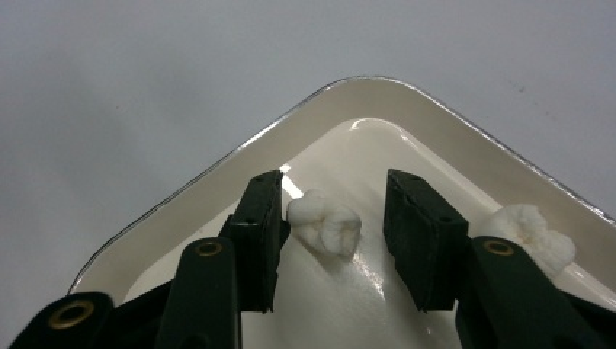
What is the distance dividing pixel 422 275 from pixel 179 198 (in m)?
0.08

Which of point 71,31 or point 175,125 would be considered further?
point 71,31

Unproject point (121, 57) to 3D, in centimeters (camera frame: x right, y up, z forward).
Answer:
(-11.0, 6.9, 18.5)

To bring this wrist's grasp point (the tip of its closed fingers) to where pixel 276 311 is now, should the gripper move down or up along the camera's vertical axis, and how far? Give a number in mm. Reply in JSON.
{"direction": "down", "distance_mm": 40}

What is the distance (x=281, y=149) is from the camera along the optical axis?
12.9 cm

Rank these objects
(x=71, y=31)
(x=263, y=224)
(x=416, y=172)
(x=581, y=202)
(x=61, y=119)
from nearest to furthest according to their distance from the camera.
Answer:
(x=263, y=224), (x=581, y=202), (x=416, y=172), (x=61, y=119), (x=71, y=31)

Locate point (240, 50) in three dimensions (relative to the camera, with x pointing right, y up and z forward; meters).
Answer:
(-0.037, 0.069, 0.175)

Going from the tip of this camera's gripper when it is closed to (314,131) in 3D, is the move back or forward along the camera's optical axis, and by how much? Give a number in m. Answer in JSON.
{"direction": "forward", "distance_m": 0.021}

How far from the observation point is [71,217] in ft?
0.45

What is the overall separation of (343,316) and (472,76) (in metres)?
0.12

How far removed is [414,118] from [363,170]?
2.9cm

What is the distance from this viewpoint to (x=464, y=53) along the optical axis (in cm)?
15.3

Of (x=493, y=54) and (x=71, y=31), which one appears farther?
(x=71, y=31)

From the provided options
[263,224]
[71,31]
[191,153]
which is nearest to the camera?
[263,224]

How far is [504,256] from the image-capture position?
0.06m

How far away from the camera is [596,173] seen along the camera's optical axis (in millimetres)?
116

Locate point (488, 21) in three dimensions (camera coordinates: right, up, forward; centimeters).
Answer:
(9.3, 7.9, 16.1)

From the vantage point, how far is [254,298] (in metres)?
0.07

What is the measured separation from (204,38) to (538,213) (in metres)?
0.18

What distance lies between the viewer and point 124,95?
6.67 inches

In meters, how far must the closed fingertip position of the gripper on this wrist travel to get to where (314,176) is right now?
0.02

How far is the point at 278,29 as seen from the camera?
0.587 ft

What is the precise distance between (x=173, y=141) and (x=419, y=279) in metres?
0.12

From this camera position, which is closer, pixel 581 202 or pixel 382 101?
pixel 581 202

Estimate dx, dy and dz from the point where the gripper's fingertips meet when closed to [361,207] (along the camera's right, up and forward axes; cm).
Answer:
(1.1, -0.6, 0.7)

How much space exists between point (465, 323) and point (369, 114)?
0.300 ft

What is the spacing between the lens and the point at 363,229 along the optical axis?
0.12 meters
